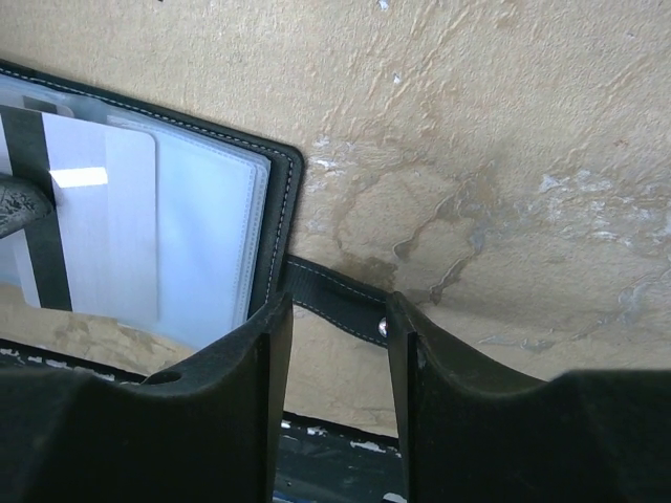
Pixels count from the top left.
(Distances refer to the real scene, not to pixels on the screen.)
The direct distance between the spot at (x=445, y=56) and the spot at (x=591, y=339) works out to 11 centimetres.
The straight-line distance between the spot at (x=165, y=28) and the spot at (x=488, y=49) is 10 centimetres.
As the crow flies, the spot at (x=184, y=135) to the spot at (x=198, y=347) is 9 centimetres.
